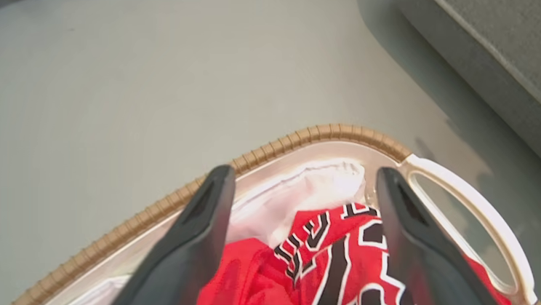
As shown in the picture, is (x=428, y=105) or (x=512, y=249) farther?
(x=428, y=105)

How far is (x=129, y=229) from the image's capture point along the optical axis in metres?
0.214

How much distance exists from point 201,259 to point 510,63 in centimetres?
35.8

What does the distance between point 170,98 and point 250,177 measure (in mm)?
222

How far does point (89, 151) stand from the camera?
15.55 inches

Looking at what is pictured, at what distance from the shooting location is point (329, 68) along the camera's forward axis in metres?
0.463

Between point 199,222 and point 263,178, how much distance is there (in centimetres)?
17.7

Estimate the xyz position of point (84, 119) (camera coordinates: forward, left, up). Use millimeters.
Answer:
(411, 208, 38)

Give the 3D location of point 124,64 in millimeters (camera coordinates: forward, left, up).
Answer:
(446, 177, 108)

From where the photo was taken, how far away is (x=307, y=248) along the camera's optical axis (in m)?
0.238

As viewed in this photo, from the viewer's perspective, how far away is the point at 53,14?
0.472 metres

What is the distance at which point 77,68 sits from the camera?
439 millimetres

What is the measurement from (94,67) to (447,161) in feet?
1.455

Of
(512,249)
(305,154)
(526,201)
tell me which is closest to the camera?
(512,249)

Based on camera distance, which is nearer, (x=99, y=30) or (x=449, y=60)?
(x=449, y=60)

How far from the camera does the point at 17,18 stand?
0.466 metres

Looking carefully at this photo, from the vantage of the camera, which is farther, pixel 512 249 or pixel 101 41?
pixel 101 41

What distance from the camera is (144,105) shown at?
423 millimetres

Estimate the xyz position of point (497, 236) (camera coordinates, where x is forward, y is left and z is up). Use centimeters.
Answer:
(19.9, -13.5, -5.0)

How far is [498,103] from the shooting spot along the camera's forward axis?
359 millimetres

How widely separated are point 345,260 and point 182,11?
41.6 cm

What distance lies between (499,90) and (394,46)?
0.567ft

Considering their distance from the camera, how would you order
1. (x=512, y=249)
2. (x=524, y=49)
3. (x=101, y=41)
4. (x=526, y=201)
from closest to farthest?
1. (x=512, y=249)
2. (x=524, y=49)
3. (x=526, y=201)
4. (x=101, y=41)
